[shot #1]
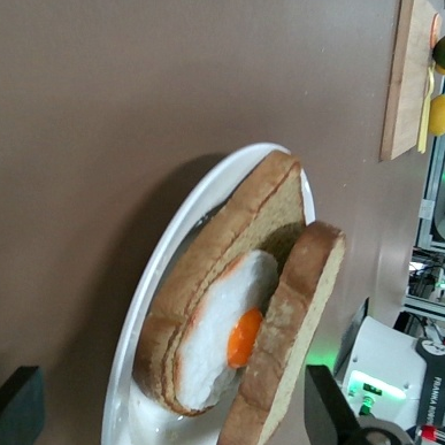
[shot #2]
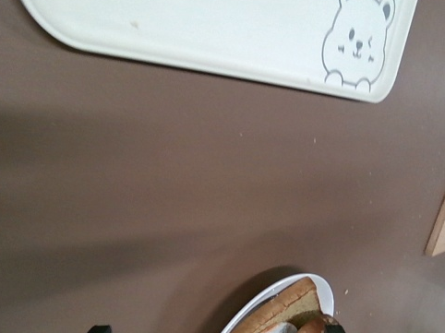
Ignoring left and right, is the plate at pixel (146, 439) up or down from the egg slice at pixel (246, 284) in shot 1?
Down

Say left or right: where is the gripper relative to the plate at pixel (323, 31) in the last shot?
Left

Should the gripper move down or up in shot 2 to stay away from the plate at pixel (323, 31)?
Down

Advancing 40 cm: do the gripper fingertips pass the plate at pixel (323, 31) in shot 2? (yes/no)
Yes

